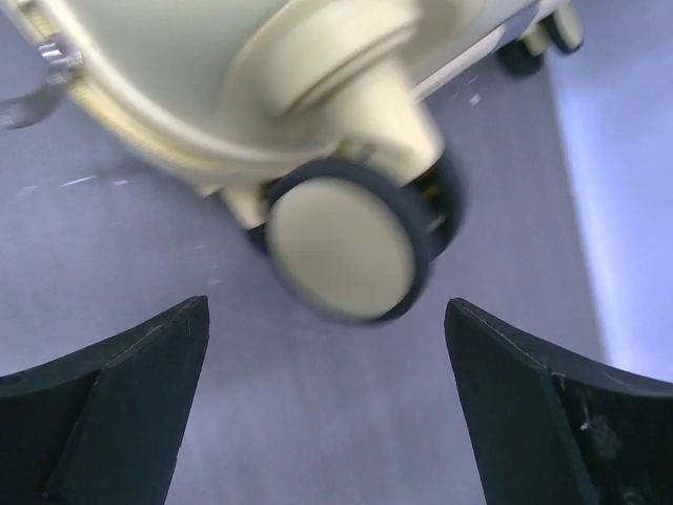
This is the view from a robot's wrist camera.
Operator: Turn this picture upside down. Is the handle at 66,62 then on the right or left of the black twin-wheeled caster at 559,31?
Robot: Right.
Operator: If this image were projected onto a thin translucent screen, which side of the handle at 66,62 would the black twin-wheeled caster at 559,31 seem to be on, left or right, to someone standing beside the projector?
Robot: Right.
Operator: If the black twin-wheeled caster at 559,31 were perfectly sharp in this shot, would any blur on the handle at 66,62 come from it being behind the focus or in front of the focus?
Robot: In front of the focus.
